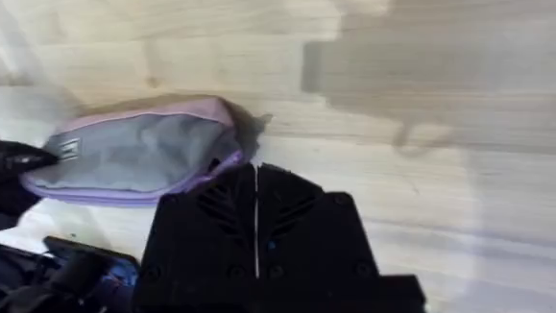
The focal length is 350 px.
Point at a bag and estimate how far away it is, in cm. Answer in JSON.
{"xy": [133, 158], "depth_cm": 27.5}
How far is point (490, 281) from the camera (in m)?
0.319
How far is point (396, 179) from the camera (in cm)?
29.2
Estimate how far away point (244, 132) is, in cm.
32.1
